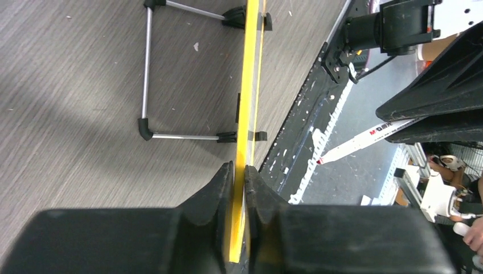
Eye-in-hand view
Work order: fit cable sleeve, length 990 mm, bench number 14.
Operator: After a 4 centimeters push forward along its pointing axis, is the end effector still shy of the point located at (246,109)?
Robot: no
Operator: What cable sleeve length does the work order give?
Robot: The work order gives a cable sleeve length of 990 mm.
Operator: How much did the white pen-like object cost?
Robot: Can't tell from the photo.
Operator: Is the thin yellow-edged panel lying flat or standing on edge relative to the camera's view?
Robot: It is seen edge-on, so only its narrow yellow edge faces the camera.
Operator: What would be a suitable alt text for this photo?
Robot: A wrist-camera view of a dark gripper over a grey wood-grain surface, with a yellow-edged panel and other robot equipment nearby.
